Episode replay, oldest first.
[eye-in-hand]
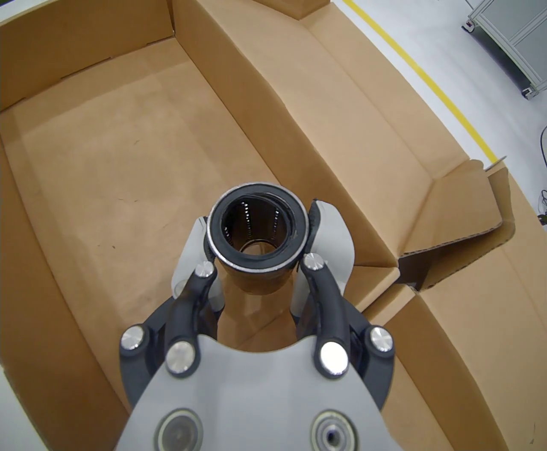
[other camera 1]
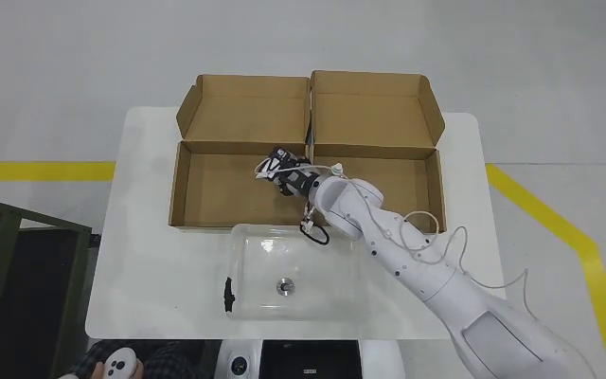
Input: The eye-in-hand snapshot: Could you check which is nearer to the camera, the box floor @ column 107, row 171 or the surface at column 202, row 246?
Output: The surface at column 202, row 246.
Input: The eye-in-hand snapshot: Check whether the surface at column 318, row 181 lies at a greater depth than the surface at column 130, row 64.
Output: No.
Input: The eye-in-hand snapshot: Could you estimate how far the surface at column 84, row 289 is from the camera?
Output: 15 cm.
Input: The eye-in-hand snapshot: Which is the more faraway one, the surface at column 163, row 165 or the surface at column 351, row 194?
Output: The surface at column 163, row 165.
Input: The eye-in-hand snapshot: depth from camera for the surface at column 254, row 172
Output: 20 cm.
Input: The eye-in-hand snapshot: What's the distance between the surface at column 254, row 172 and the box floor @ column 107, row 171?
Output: 13 cm.
